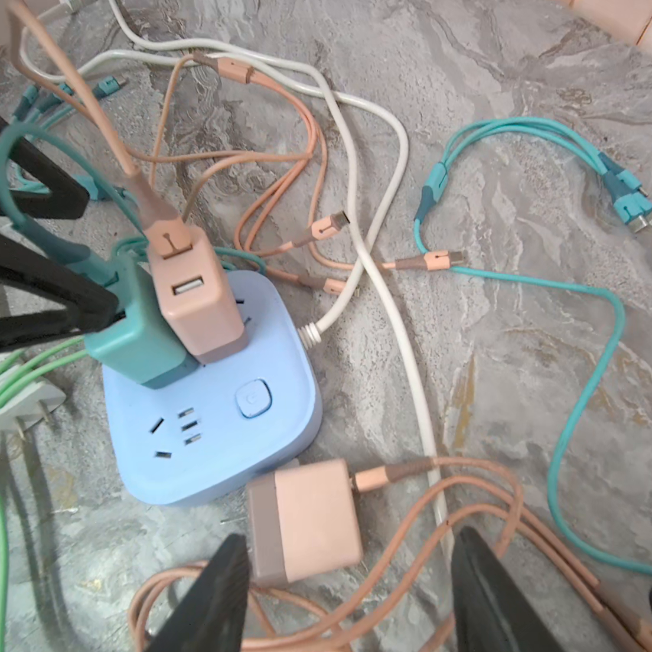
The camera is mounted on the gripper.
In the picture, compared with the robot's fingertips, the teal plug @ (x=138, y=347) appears higher.
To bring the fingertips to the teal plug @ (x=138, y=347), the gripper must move 8 cm to the left, 1 cm up and 8 cm forward.
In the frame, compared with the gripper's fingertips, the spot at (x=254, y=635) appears lower.
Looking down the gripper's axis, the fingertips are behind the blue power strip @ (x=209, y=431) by 8 cm.
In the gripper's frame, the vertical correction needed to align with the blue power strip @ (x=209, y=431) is 3 cm down.
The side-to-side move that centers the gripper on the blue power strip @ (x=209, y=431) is 6 cm to the left.
